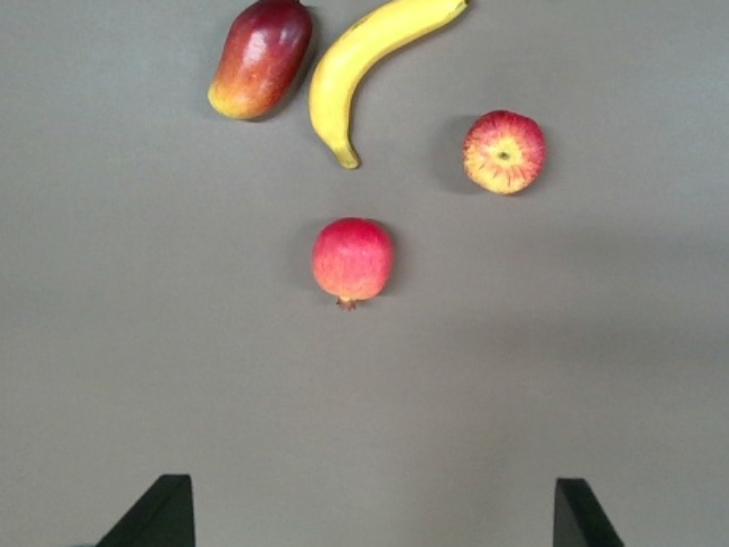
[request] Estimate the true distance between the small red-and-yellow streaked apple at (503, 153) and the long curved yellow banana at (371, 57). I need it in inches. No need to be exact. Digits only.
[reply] 6
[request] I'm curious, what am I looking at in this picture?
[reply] A mango, a banana, an apple and a pomegranate-like fruit sit on a grey surface, with two dark gripper fingers poking in at the bottom edge.
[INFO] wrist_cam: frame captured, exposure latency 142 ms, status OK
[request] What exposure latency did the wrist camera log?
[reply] 142 ms
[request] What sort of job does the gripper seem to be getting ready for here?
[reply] Probably picking up fruit
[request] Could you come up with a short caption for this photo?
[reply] Four pieces of fruit lie spread out on a plain grey surface.
